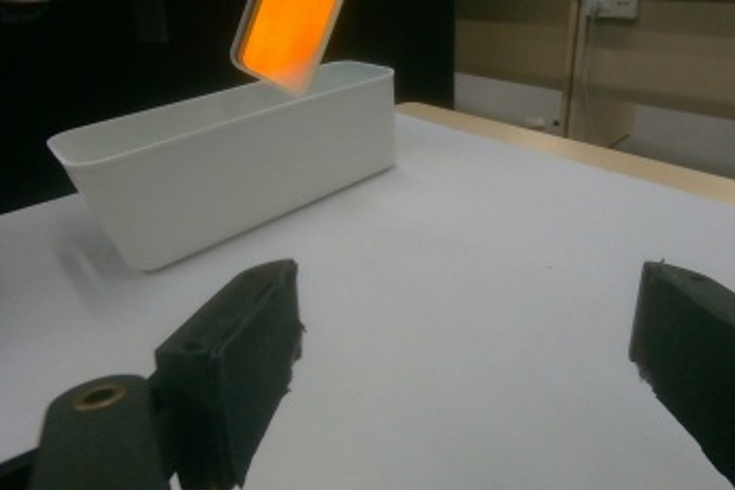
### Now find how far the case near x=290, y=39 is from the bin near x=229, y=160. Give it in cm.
11.7 cm

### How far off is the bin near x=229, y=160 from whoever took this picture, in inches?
13.7 in

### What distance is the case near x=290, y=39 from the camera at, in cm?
38.0 cm

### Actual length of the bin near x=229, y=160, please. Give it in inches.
10.1 in

